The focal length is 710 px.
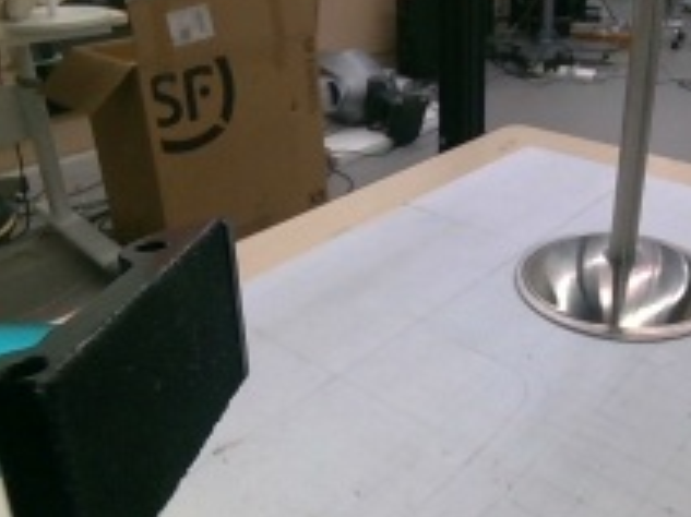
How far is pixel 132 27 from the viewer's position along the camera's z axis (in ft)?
5.168

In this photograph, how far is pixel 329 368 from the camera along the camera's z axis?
43.4 cm

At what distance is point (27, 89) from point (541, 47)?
2.475 metres

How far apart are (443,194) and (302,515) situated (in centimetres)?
37.3

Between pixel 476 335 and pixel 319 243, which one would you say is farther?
pixel 319 243

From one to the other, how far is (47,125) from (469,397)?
5.875 ft

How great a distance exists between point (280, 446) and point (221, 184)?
152.3 cm

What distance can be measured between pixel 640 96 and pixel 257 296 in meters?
0.289

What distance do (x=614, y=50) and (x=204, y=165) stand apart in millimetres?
2739

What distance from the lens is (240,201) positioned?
75.07 inches

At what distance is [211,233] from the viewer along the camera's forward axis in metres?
0.100

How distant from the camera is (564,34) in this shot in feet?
12.352

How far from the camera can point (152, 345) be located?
85mm

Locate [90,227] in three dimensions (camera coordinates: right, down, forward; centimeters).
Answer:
(-63.8, -8.4, 197.1)

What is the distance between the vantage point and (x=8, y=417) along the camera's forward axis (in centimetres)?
6.9

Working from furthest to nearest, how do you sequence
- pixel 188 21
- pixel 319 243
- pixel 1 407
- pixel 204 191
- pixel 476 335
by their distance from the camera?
pixel 204 191 > pixel 188 21 > pixel 319 243 > pixel 476 335 > pixel 1 407

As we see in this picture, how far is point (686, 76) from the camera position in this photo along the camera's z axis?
3.404m

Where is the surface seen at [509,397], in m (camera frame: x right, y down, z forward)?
(0.092, 0.078, 0.392)

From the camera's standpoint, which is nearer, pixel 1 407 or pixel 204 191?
pixel 1 407

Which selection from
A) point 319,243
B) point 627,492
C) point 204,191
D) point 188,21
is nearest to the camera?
point 627,492

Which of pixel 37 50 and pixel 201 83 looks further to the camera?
pixel 37 50

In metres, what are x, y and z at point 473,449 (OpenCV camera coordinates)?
(0.065, 0.097, 0.360)

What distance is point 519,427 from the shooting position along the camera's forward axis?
1.216ft
